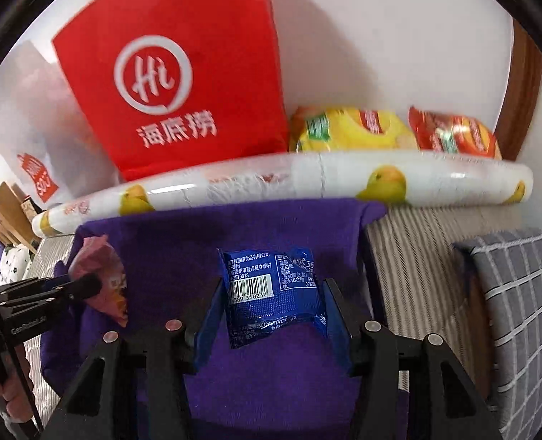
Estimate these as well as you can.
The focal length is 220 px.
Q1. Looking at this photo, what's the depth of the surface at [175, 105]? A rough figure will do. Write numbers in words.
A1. eighteen centimetres

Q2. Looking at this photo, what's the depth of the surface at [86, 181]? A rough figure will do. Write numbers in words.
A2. twenty-three centimetres

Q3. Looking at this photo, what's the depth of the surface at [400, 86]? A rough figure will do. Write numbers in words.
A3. twenty-five centimetres

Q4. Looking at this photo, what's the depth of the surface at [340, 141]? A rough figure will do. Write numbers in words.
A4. twenty-three centimetres

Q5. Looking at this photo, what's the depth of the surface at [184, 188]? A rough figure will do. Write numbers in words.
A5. nineteen centimetres

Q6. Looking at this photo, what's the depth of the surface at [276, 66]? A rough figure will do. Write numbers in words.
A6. fifteen centimetres

